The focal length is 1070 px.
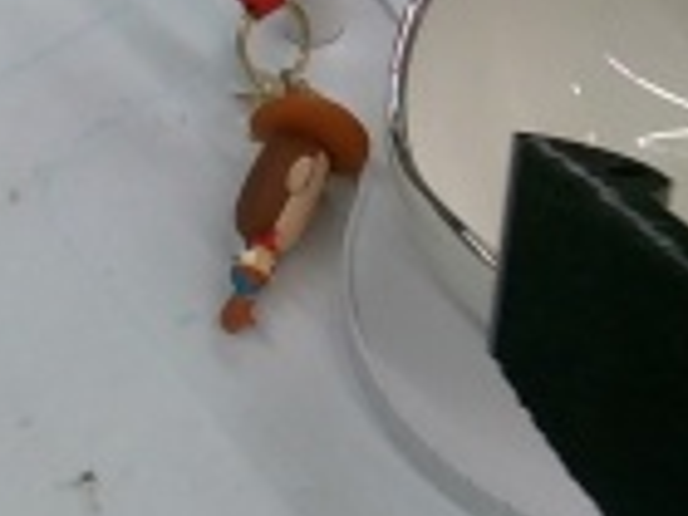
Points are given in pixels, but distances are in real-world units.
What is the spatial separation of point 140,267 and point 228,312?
0.04 meters

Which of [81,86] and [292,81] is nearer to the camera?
[292,81]

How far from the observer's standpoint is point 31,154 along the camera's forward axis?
369mm

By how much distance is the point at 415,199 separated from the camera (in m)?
0.26

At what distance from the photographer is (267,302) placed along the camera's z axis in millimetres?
323

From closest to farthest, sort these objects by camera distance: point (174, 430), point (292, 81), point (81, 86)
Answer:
point (174, 430), point (292, 81), point (81, 86)

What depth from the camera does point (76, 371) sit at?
309mm

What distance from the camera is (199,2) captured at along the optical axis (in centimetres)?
41.8

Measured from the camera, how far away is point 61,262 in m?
0.34

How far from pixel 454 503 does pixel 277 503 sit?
4.3cm

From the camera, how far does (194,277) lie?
1.081 feet

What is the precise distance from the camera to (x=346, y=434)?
0.29 m

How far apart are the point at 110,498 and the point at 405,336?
0.292 ft

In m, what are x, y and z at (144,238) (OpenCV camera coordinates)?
(-0.064, -0.006, 0.341)

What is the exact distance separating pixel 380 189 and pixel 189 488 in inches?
4.16

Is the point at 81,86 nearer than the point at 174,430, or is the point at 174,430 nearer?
the point at 174,430

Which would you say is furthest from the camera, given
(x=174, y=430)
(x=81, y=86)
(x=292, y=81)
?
(x=81, y=86)

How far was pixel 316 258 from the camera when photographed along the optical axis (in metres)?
0.33

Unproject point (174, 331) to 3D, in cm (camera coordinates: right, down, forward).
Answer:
(-5.1, 2.2, 31.7)

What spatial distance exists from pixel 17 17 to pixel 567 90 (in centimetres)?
23.0

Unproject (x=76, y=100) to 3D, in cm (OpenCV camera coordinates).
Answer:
(-9.9, -5.8, 38.5)

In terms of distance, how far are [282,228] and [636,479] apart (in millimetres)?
225
